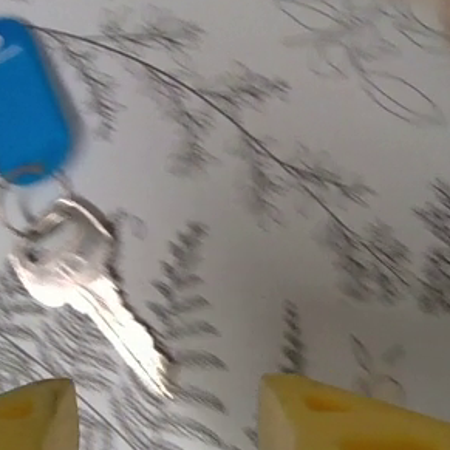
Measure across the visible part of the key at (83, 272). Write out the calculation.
Real size ≈ 4.5 cm
Endpoints: (34, 223), (160, 349)
Size in the image = sqrt((160 - 34)^2 + (349 - 223)^2) = 178 px
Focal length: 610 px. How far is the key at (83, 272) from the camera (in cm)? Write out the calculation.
Distance = focal length * real size / size in the image = 610 * 4.5 / 178 = 15.4 cm
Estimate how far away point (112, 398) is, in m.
0.145
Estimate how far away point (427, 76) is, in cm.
14.4
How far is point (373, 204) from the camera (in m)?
0.141
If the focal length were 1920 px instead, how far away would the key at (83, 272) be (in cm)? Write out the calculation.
Distance = focal length * real size / size in the image = 1920 * 4.5 / 178 = 48.5 cm
